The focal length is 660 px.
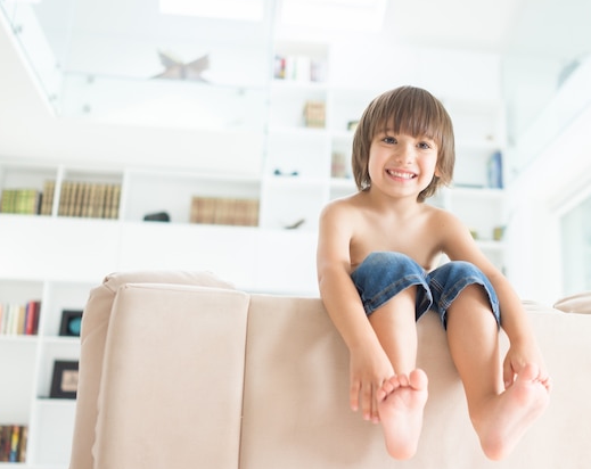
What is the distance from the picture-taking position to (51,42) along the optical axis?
388 cm

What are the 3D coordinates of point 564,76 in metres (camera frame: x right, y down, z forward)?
(1.65, -0.97, 3.97)

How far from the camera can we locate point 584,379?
112 centimetres

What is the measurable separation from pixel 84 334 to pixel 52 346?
3814mm

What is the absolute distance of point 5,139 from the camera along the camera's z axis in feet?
15.0

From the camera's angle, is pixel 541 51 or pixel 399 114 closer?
pixel 399 114

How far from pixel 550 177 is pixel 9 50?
3.36 metres

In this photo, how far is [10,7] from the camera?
3266 mm

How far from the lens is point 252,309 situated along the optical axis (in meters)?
1.06

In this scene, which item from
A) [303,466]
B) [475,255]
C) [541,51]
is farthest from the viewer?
[541,51]

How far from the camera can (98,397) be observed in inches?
42.7

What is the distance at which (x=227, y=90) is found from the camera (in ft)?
14.1

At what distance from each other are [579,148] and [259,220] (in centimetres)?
225

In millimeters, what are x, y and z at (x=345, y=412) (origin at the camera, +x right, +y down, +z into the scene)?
(80, 284, 1042)

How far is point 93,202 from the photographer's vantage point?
484 centimetres

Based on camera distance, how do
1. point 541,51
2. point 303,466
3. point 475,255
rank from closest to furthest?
1. point 303,466
2. point 475,255
3. point 541,51

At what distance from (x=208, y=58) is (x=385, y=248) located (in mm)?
3392

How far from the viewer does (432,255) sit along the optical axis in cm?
139

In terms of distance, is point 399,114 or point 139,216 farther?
point 139,216

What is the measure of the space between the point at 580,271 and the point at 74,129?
11.5ft

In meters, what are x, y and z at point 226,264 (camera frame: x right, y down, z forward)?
(-0.49, 0.21, 4.68)

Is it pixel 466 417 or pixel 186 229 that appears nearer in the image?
pixel 466 417

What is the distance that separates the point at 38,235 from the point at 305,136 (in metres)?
2.06
